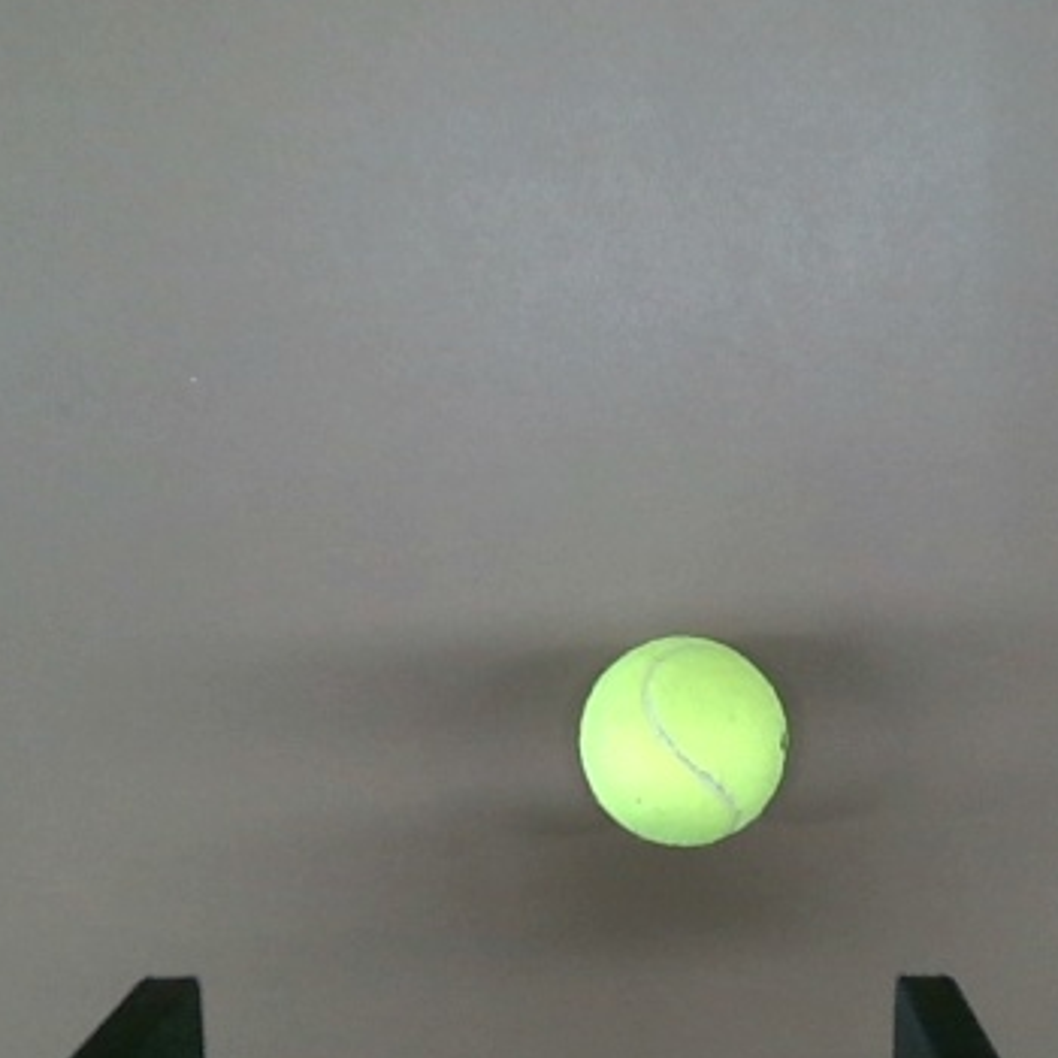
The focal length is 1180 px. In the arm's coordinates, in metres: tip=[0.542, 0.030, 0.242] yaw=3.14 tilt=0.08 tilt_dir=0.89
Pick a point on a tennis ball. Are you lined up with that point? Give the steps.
Tennis ball: at (687, 736)
Spot straight below the gripper: (624, 656)
Offset right in the image ≈ 0.019 m
Offset up in the image ≈ -0.019 m
Image right, in the arm's axes = (cos(yaw), sin(yaw)) = (cos(3.14), sin(3.14)) = (-1.000, 0.002)
Image up, in the arm's axes = (-sin(yaw), cos(yaw)) = (-0.002, -1.000)
Move = offset right · image right + offset up · image up = 0.019 · (-1.000, 0.002) + (-0.019) · (-0.002, -1.000) = (-0.019, 0.019) m
Goal = tip + move = (0.542, 0.030) + (-0.019, 0.019) = (0.523, 0.049) m
Length of the move = √((-0.019)² + 0.019²) = 0.027 m
Lined up (within 0.02 m)? 0.027 ≥ 0.02, so no
